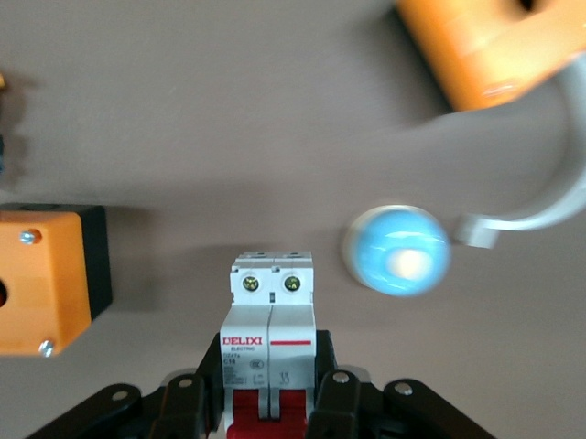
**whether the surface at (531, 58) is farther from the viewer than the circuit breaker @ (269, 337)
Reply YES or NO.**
YES

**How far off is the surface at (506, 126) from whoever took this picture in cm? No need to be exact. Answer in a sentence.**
The surface at (506, 126) sits about 24 cm away.

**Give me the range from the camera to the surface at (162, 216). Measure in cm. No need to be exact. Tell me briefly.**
About 25 cm.

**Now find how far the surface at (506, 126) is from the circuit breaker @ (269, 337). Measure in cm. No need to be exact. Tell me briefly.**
Estimated: 22 cm.

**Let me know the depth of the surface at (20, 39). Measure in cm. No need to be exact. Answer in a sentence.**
It's 22 cm away.

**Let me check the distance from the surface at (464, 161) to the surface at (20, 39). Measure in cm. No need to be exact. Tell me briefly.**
Looks like 30 cm.

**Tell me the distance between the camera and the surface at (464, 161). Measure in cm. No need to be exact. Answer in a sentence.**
The depth is 24 cm.

